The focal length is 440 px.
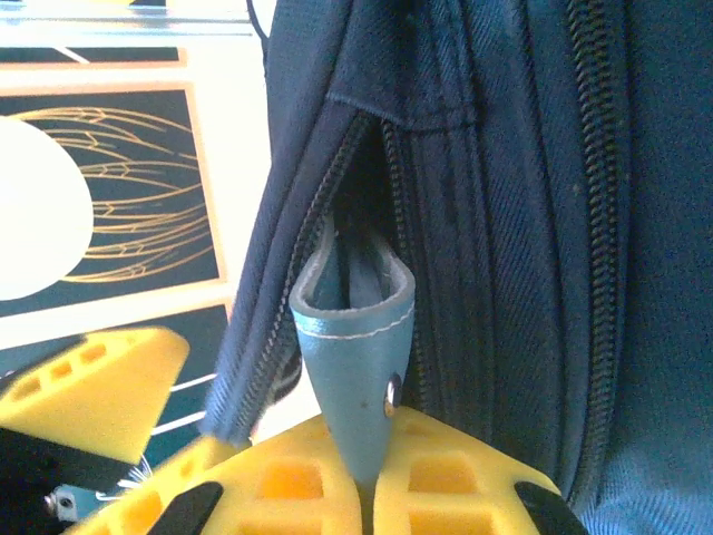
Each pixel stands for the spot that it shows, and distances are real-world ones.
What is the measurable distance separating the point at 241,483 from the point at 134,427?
13.8 centimetres

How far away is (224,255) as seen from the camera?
716 millimetres

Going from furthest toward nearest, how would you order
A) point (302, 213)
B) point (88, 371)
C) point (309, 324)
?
1. point (88, 371)
2. point (302, 213)
3. point (309, 324)

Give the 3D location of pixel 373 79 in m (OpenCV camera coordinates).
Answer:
(0.003, -0.034, 0.077)

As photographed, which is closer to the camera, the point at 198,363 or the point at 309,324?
the point at 309,324

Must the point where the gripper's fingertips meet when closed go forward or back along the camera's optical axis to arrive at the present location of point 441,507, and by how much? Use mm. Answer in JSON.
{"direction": "back", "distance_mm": 36}

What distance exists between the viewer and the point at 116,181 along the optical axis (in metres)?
0.66

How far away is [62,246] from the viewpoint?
64.0 centimetres

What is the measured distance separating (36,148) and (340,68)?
729mm

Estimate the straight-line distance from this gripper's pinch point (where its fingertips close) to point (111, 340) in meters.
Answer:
0.12

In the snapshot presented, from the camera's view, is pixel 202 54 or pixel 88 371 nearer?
pixel 88 371

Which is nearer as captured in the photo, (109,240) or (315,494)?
(315,494)

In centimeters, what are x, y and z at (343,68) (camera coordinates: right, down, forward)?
(-0.2, -3.6, 7.7)

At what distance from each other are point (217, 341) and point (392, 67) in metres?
0.69

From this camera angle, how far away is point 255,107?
732mm

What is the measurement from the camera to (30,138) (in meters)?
0.62

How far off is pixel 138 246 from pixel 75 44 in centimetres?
30.4

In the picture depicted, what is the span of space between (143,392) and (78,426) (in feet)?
0.08

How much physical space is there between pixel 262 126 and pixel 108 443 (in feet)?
2.12

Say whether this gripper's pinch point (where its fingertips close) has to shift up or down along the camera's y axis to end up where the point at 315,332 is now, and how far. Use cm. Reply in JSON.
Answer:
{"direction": "up", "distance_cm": 2.6}

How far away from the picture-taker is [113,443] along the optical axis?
0.17 metres

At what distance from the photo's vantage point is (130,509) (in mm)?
109

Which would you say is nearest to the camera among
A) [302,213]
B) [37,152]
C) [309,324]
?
[309,324]

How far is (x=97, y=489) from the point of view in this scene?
0.17 metres

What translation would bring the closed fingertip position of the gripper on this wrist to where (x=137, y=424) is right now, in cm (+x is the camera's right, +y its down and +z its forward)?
(-9.0, 2.7, 8.3)

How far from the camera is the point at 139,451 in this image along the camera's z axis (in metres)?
0.18

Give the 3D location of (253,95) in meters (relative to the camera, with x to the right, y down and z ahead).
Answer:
(-0.171, -0.295, 0.731)
